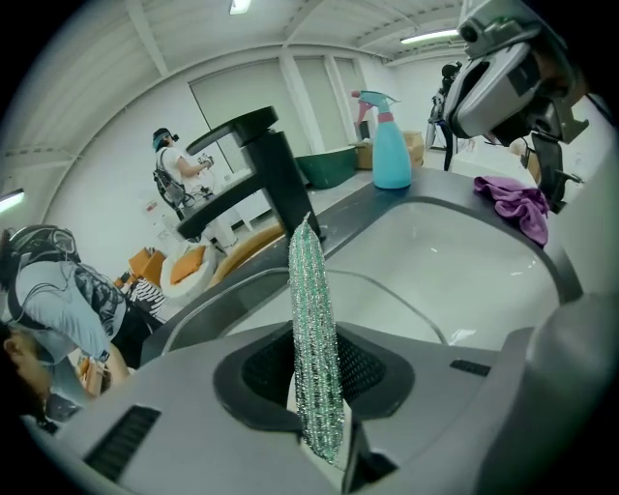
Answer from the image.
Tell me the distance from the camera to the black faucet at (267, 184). 14.4cm
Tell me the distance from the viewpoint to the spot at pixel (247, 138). 11.4cm
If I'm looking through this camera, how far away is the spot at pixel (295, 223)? 18.2cm
